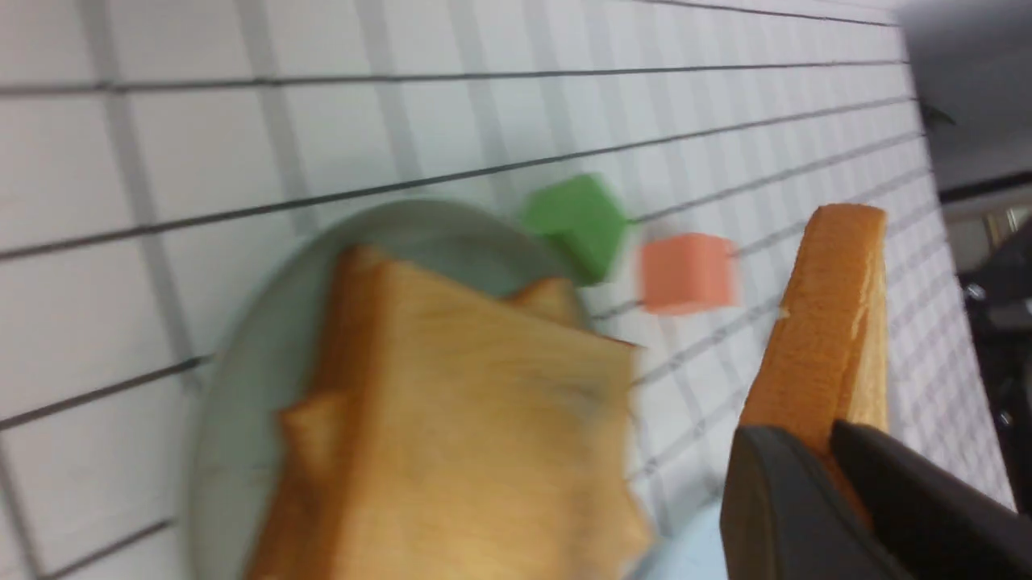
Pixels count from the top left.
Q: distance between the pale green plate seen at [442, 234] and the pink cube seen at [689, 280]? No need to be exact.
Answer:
149 millimeters.
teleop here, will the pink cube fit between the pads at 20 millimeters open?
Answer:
Nope.
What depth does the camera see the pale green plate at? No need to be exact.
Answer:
302 millimeters.
